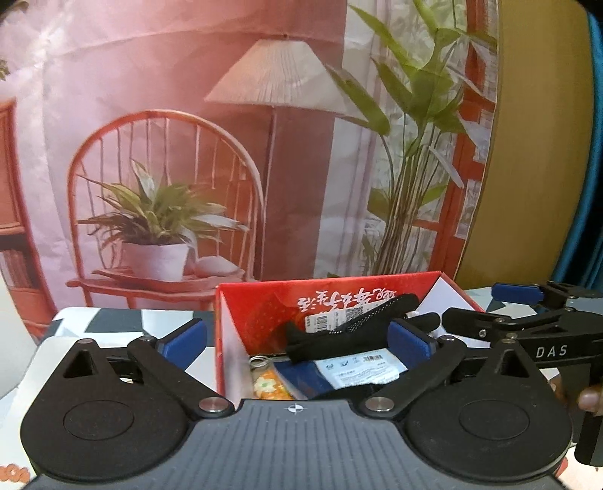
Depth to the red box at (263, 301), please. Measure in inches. Looks like 11.8 in.
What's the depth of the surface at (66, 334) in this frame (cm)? It's 31.8 cm away.
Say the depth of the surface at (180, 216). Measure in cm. Its depth is about 46.7 cm.
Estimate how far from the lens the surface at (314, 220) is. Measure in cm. 51.8 cm.
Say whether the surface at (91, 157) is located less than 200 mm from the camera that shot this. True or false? false
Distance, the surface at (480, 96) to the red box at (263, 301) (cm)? Approximately 58.5 cm.
